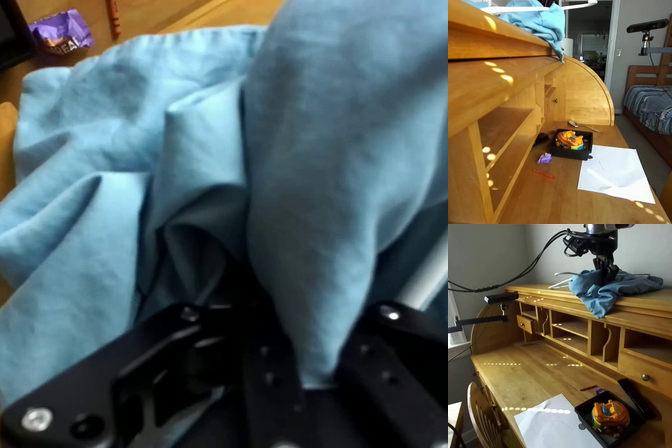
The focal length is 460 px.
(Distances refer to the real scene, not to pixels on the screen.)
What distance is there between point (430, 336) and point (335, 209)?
40 mm

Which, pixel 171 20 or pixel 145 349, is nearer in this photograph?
pixel 145 349

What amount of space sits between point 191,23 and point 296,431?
37.1cm

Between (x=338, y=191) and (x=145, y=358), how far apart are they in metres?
0.057

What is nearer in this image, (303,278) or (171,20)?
(303,278)

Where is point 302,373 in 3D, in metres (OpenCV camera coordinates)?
(0.017, 0.033, 0.104)

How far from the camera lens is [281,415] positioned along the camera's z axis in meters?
0.078

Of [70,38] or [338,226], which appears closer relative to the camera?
[338,226]

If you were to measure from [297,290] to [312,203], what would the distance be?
2.0 cm

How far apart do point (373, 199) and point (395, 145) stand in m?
0.012

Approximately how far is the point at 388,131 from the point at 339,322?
0.141ft

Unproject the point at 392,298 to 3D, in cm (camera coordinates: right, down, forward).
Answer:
(4.7, 2.1, 13.3)

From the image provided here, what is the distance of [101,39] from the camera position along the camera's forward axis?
20.07 inches

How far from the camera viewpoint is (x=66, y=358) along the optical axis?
5.22 inches

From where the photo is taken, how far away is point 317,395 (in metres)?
0.096

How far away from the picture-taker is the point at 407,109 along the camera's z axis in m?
0.103

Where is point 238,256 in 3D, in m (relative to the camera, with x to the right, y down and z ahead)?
(0.004, 0.009, 0.130)

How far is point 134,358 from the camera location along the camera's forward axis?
0.330 feet

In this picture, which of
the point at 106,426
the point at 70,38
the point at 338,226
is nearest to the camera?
the point at 106,426

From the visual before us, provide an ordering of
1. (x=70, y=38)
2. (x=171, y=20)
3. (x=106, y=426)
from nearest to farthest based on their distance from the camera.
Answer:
(x=106, y=426) < (x=70, y=38) < (x=171, y=20)

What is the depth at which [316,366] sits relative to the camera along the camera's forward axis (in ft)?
0.339

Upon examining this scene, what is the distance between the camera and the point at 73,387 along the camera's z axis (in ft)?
0.299

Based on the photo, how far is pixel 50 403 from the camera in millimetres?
86
